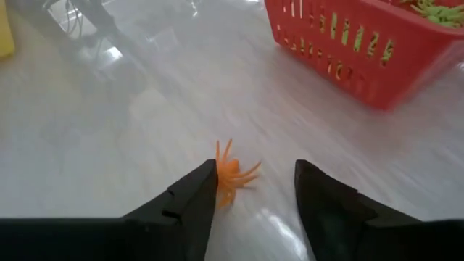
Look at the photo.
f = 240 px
1. Is the small orange spider located at (232, 173) on the gripper's line, within 2.6 centimetres? (yes/no)
yes
2. I want to know how far the small orange spider located at (232, 173) is from the camera. Roughly is fine. Say it as you would aloud.
twelve centimetres
